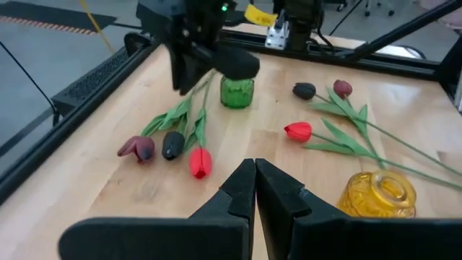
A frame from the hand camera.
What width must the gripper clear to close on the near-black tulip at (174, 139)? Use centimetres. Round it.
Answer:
~3 cm
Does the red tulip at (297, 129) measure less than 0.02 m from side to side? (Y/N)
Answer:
N
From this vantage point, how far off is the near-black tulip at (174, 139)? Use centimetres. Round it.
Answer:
~37 cm
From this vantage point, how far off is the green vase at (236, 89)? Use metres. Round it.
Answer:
~0.44 m
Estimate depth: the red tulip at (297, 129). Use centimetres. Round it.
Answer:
~40 cm
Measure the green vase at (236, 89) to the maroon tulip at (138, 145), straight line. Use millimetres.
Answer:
~201 mm
